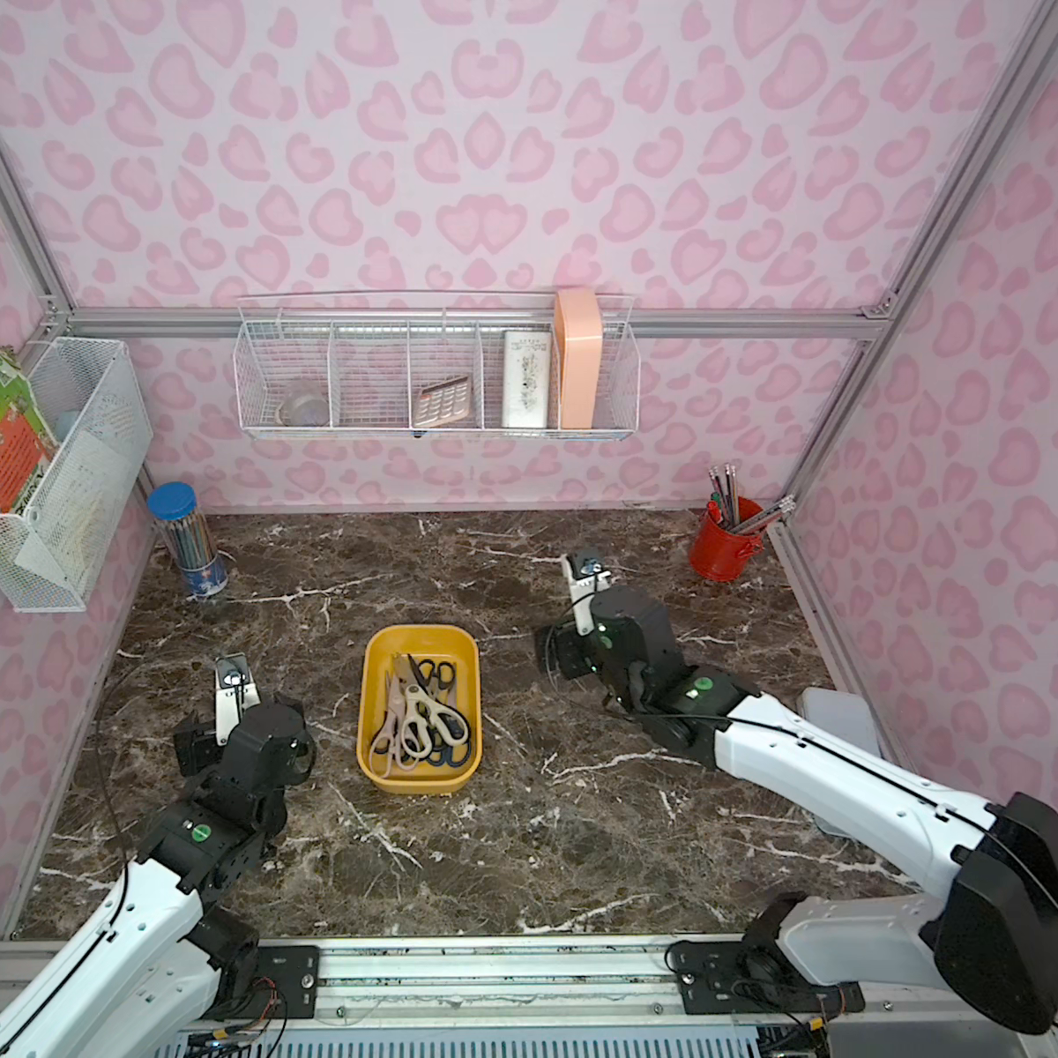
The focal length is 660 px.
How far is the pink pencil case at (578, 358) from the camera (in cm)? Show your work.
Edges: (578, 287), (578, 430)
True size ≈ 18.6 cm
Size in pixels = 430 − 287 = 143 px
Distance = focal length × true size / size in pixels = 660 × 18.6 / 143 = 85.8 cm
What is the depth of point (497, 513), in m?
1.23
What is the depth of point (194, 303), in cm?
96.6
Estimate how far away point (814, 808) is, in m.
0.51
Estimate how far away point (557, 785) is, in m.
0.90
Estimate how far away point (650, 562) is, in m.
1.15
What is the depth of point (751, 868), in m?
0.83
